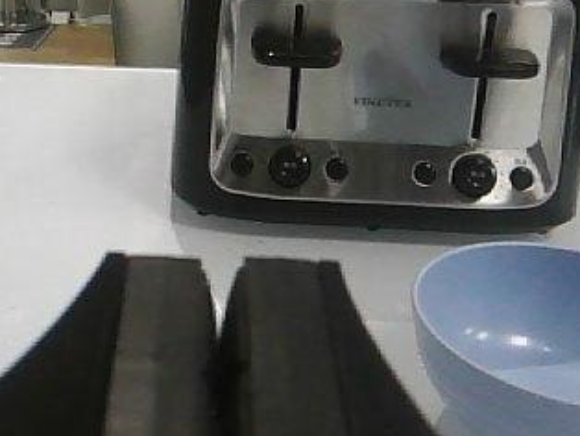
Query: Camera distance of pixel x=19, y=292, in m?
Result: ~0.511 m
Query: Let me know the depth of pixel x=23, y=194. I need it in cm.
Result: ~63.0 cm
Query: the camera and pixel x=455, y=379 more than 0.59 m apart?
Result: no
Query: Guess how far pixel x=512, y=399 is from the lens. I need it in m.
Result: ~0.372 m
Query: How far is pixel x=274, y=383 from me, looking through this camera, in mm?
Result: ~90 mm
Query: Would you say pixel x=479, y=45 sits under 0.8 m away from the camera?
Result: yes
